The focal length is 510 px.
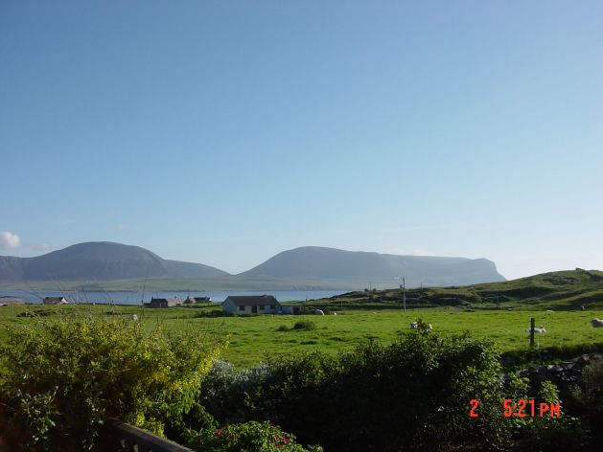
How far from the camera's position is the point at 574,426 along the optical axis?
1376 centimetres

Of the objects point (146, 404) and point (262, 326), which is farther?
point (262, 326)

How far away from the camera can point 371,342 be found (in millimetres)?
13665

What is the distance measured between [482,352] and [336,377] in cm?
368

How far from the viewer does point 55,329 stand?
9.62 metres

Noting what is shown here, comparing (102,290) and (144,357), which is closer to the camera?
(144,357)

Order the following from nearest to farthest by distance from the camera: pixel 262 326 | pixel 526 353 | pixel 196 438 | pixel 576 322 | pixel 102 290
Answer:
pixel 196 438 → pixel 102 290 → pixel 526 353 → pixel 576 322 → pixel 262 326

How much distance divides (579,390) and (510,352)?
7082 mm

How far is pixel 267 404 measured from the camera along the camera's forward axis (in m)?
12.1

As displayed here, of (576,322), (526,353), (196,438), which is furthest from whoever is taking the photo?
(576,322)

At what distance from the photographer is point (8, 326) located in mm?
9674

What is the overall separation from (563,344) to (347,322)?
2776cm

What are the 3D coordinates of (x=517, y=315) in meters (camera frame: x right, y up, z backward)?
(21.26, -8.85, -50.30)

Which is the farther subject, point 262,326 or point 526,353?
point 262,326

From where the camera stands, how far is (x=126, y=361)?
367 inches

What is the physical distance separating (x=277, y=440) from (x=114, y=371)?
320 centimetres

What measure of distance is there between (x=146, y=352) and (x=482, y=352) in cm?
817

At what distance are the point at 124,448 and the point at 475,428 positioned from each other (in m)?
8.76

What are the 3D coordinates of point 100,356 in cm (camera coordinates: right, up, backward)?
(-355, -231, -900)

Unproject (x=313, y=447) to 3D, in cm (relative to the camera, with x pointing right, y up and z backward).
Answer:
(20, -395, -907)

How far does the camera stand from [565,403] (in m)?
16.6

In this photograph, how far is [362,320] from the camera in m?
53.2

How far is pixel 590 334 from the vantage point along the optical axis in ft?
89.4
